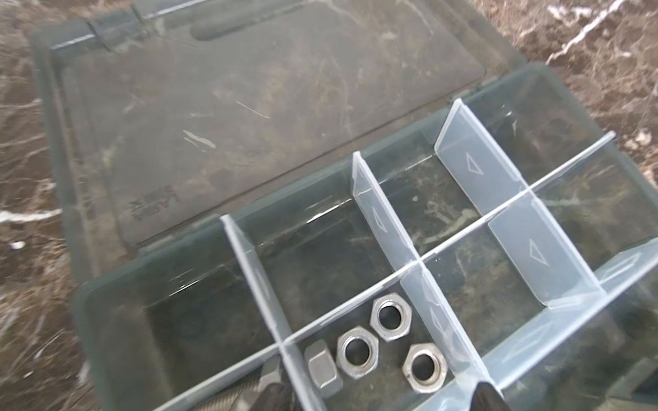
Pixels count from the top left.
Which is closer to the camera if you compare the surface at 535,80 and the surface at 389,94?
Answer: The surface at 535,80
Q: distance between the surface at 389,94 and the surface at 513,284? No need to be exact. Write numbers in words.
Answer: Sixteen centimetres
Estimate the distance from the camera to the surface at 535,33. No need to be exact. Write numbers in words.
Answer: Twenty-eight centimetres
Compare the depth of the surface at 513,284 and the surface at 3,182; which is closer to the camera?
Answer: The surface at 513,284
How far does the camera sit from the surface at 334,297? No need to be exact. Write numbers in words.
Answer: Twenty-one centimetres
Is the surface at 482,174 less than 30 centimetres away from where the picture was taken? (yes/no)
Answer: Yes
